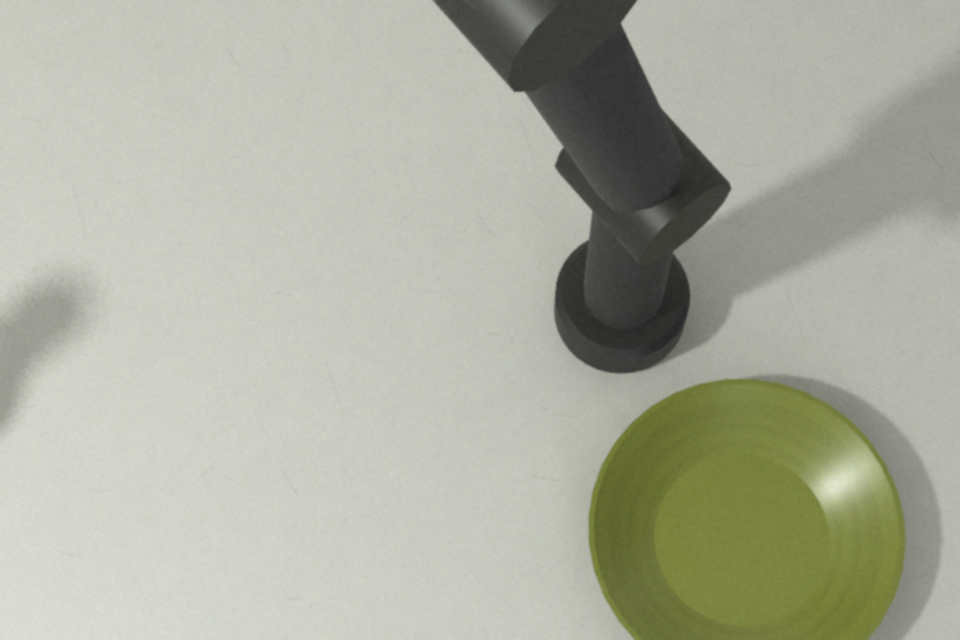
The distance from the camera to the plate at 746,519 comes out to 1.053 meters.
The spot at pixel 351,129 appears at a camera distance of 1.132 meters.
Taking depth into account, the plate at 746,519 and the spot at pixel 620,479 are 0.072 meters apart.
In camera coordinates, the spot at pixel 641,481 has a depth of 1.053 meters.
